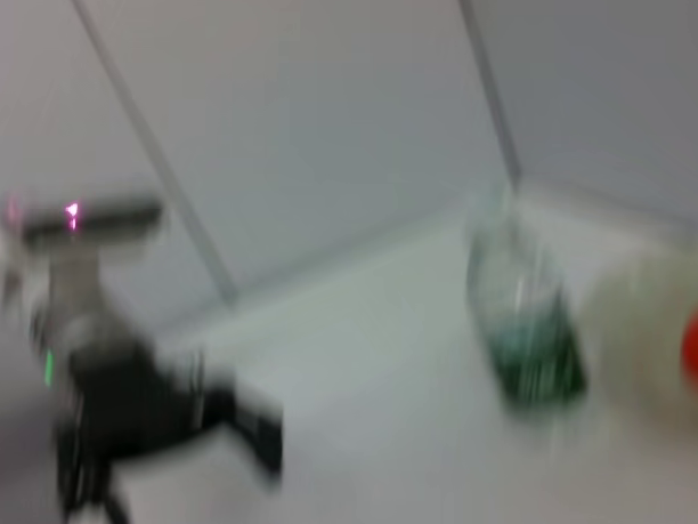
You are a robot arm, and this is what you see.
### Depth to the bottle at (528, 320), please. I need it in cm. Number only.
42.0

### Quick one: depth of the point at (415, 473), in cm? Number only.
44.3

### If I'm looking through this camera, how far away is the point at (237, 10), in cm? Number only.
75.5

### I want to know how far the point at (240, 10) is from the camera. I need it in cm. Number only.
75.6

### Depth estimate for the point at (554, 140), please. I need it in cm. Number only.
80.4

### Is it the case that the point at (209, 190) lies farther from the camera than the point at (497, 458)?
yes

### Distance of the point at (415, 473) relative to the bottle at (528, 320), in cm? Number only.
12.2

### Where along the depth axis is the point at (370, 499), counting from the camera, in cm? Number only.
43.7

